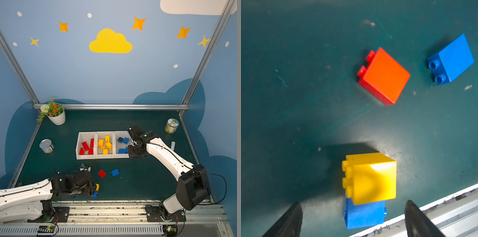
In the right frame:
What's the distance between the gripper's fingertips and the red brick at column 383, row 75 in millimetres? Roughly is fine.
102mm
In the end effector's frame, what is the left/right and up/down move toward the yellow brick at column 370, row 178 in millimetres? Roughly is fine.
16mm to the right, 4mm up
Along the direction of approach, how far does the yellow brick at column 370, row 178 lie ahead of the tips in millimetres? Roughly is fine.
18mm
